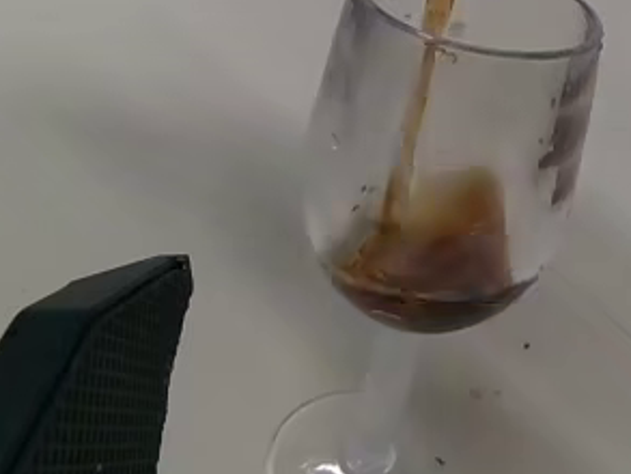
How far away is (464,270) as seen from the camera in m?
0.203

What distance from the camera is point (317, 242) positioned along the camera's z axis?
0.733 feet

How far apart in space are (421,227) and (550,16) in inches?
2.48

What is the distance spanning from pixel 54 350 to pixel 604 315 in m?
0.340

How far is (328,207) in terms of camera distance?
21.4 cm

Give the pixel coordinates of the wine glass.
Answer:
[436,244]

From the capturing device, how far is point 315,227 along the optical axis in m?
0.222

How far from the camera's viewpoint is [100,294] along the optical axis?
85 mm

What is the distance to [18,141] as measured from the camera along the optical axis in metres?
0.420

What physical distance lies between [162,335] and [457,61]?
0.103 m

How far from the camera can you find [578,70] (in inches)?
7.15

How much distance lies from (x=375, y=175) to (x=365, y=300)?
1.43 inches

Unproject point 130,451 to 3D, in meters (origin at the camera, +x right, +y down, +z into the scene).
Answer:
(-0.018, 0.021, 0.085)

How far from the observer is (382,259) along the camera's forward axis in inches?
8.15

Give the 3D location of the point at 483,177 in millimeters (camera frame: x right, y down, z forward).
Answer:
(38, -14, 190)
